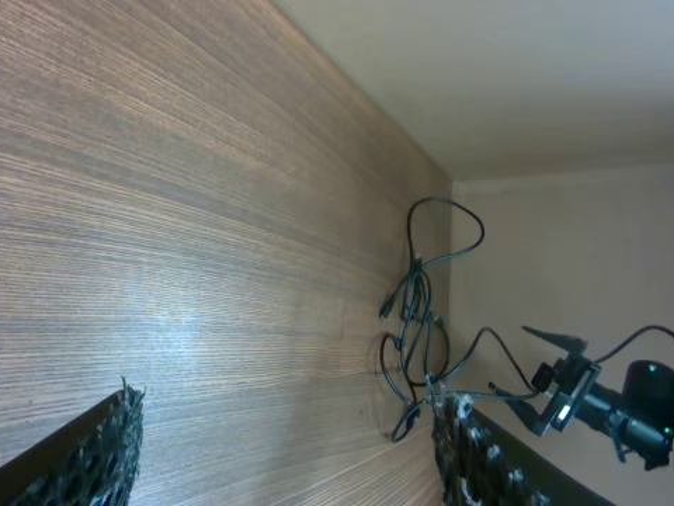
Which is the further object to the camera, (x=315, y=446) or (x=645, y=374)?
(x=645, y=374)

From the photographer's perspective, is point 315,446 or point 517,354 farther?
point 517,354

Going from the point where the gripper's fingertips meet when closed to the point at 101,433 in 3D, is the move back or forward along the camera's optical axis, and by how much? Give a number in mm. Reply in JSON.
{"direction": "back", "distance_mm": 23}

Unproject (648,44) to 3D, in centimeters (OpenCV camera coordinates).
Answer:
(34.5, -23.3, 53.7)

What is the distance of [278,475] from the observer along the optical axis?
45.9cm

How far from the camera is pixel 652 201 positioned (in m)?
0.873

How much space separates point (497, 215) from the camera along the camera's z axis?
3.259ft

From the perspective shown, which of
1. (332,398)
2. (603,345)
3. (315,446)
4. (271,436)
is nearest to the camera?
(271,436)

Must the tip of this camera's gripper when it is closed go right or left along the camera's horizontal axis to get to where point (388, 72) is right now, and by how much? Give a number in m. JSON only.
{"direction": "right", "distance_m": 0.075}

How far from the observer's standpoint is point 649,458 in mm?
602

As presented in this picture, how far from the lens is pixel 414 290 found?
0.808 meters

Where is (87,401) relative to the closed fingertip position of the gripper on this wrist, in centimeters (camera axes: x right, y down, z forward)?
(-15.2, 6.2, 18.5)

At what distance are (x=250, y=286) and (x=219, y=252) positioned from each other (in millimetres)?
52

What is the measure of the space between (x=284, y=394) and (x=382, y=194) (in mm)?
349

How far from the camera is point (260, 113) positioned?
0.442m

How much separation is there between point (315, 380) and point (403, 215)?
35.2 centimetres

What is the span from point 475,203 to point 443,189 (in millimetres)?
99

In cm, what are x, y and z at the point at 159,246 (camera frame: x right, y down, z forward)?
(-13.4, -0.5, 33.2)

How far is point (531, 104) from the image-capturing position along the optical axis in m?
0.682

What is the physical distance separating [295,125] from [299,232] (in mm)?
116

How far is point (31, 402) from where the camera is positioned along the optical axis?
0.816 ft

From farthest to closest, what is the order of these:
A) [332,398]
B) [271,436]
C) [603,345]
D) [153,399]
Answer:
1. [603,345]
2. [332,398]
3. [271,436]
4. [153,399]

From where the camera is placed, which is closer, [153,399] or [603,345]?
[153,399]

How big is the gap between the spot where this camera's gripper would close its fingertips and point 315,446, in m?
0.464

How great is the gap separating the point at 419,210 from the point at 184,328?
0.568 m

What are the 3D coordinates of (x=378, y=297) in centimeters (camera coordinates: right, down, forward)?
(5.9, 6.5, 67.7)

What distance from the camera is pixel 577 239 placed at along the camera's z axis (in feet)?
3.016
